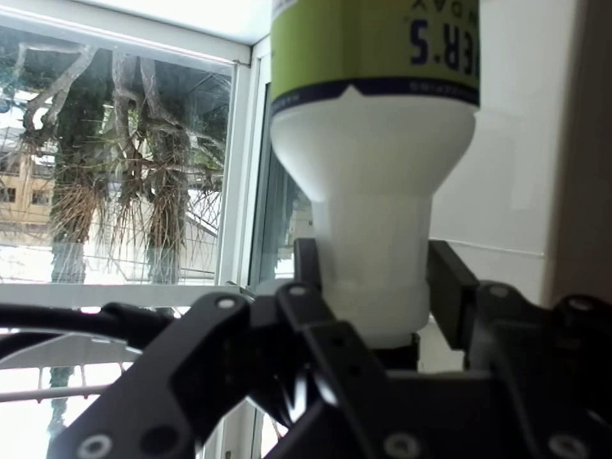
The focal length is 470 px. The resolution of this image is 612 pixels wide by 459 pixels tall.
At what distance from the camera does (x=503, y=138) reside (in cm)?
27.5

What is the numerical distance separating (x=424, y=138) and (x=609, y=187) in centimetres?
18.8

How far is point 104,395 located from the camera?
89 mm

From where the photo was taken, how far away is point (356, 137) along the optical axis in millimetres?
122

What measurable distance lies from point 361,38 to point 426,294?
76 millimetres

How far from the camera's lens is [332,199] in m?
0.14

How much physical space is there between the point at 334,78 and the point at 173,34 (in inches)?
20.82

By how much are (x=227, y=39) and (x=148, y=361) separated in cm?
58.3

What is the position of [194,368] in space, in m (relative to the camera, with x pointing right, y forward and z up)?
(-0.024, 0.099, -0.030)

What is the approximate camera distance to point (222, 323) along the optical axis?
0.11m

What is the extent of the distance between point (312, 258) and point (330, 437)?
76mm

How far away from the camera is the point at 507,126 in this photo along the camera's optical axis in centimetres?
27.3

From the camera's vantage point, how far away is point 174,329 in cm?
11.1

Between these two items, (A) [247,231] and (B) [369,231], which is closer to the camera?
(B) [369,231]

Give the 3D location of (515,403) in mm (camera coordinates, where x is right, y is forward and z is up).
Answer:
(37, 83, -31)

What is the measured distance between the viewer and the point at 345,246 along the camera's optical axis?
0.14 m

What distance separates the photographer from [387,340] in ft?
0.45

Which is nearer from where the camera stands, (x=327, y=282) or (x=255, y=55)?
(x=327, y=282)

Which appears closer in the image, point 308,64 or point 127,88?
point 308,64

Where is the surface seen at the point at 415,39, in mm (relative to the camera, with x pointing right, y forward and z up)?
(27, 116, 47)

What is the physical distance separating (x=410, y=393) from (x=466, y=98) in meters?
0.08

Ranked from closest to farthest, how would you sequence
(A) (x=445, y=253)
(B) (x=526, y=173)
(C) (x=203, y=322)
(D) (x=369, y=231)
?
(C) (x=203, y=322)
(D) (x=369, y=231)
(A) (x=445, y=253)
(B) (x=526, y=173)

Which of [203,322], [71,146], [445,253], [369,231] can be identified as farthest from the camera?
[71,146]
